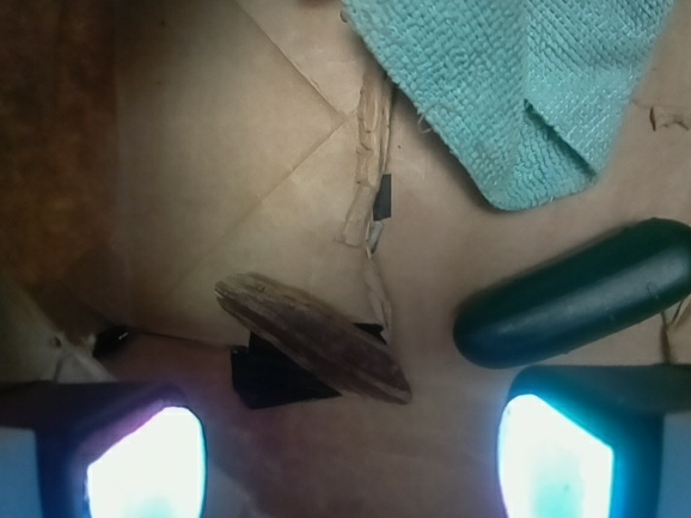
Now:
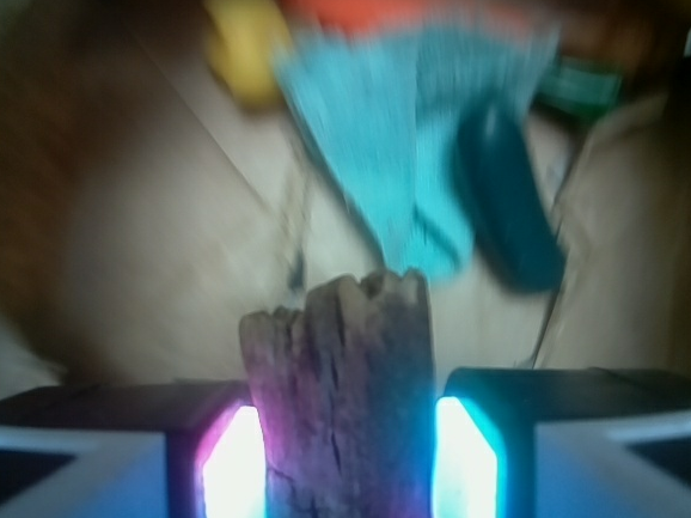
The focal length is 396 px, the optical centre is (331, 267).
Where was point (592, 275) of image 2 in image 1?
out of view
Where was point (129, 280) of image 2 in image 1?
[198, 219]
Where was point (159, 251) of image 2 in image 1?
[225, 185]
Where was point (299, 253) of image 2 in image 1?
[385, 174]
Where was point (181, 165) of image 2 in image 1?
[235, 79]
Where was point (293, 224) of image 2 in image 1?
[375, 139]
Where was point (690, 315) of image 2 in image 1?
out of view
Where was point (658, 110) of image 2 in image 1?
out of view
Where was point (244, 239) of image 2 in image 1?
[318, 163]
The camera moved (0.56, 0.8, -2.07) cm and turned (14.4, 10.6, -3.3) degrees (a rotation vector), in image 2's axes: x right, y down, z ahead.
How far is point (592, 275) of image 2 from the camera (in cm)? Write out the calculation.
Same point in image 1: out of view, so can't triangulate
Depth by eye ≈ 14.5 cm
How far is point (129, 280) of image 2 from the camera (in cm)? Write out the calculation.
Same point in image 1: (198, 219)
Lens distortion: small
Without the rotation = (198, 219) rotated by (-14.4, -10.6, 3.3) degrees = (110, 309)
Shift in y = 309 − 280 = 29 px
Pixels from centre = 309 − 267 = 42 px
Depth = (focal length × move down − pixels from centre × move ahead) / shift = (396 × 0.8 − 42 × (-2.07)) / 29 = (316.8 − (-86.94)) / 29 = 403.74 / 29 = 13.9 cm
